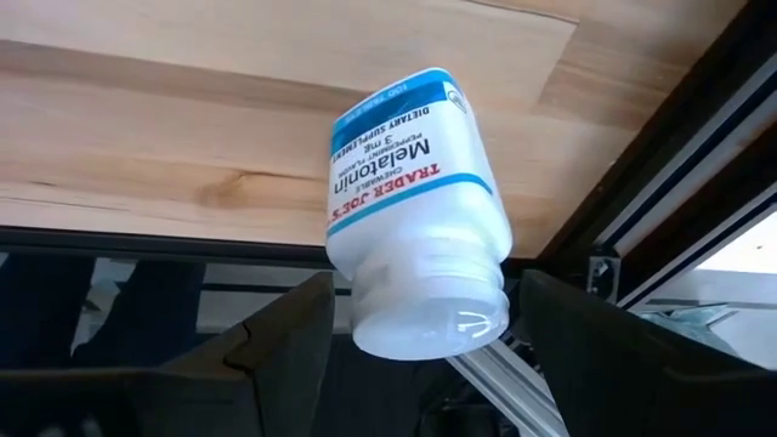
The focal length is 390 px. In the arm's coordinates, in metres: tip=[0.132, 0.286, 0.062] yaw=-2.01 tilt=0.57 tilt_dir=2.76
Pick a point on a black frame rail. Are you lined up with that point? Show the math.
Black frame rail: at (680, 158)
Where the gripper would land: (434, 285)
Offset right in the picture ≈ 0.098 m
Offset up in the picture ≈ -0.005 m (as if seen from straight overhead; perspective puts the point's pixel above the landing spot)
Picture right, in the arm's axes = (cos(yaw), sin(yaw)) = (cos(-2.01), sin(-2.01)) = (-0.425, -0.905)
Picture up, in the arm's axes = (-sin(yaw), cos(yaw)) = (0.905, -0.425)
Move = offset right × picture right + offset up × picture up = 0.098 × (-0.425, -0.905) + (-0.005) × (0.905, -0.425) = (-0.046, -0.087) m
New position = tip + move = (0.132, 0.286) + (-0.046, -0.087) = (0.086, 0.199) m
Distance to move = √((-0.046)² + (-0.087)²) = 0.098 m
Lined up (within 0.02 m)? 0.098 ≥ 0.02, so no
